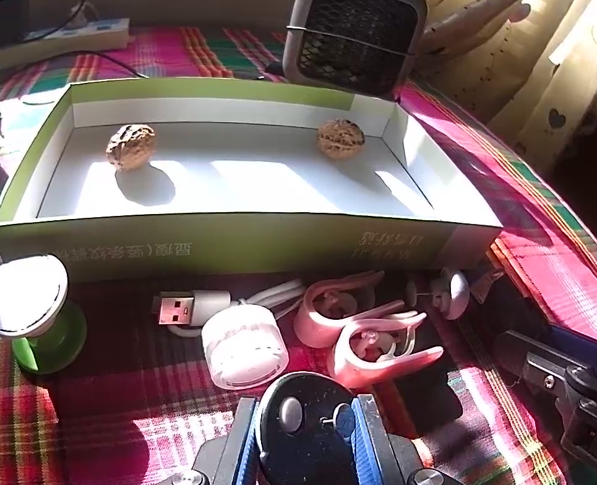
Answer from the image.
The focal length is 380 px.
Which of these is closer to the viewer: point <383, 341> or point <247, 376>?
Point <247, 376>.
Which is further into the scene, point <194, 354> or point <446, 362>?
Point <446, 362>.
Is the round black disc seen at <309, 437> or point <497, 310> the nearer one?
The round black disc seen at <309, 437>.
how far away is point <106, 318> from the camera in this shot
0.135m.
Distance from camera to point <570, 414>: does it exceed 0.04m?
Yes.
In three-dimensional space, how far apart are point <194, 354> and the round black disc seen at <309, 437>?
0.057m.
